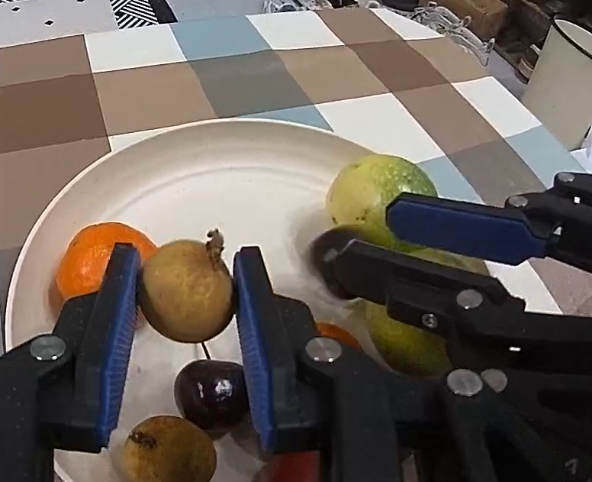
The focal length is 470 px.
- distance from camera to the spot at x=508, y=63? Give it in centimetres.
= 141
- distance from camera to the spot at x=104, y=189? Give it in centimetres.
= 21
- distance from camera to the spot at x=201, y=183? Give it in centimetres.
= 24
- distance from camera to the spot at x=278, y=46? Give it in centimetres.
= 36
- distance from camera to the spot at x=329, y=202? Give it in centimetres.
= 22
